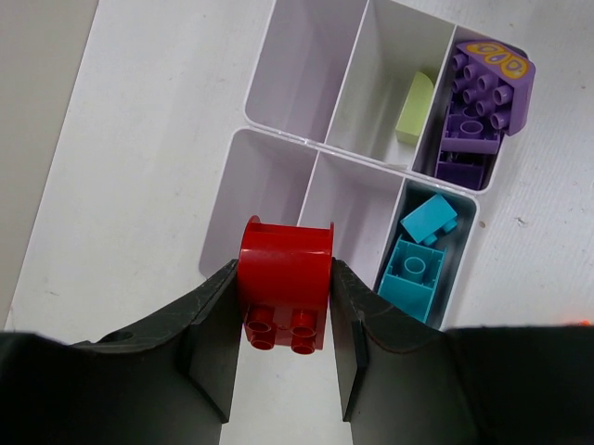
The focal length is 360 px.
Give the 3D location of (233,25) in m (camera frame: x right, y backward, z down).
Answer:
(-0.069, -0.375, -0.210)

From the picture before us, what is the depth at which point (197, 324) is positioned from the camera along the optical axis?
0.08 meters

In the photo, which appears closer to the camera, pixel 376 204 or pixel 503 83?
pixel 503 83

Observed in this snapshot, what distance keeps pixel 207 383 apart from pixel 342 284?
1.86 inches

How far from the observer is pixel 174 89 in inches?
15.59

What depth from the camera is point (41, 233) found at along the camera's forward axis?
0.46m

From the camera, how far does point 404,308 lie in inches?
8.80

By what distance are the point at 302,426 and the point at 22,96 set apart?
1.495ft

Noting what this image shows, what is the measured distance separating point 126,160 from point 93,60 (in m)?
0.14

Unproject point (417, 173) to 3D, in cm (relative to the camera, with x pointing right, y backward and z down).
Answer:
(7.2, -22.1, -3.3)

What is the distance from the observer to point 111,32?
0.43 meters

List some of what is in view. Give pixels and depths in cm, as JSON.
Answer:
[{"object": "red lego", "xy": [286, 274], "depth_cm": 12.7}]

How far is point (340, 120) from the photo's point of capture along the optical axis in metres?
0.23

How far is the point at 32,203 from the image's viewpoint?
1.468ft

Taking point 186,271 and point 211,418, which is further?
point 186,271

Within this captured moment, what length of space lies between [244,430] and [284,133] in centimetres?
29.0

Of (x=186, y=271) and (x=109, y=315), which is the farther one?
(x=109, y=315)

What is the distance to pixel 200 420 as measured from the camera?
0.08 m
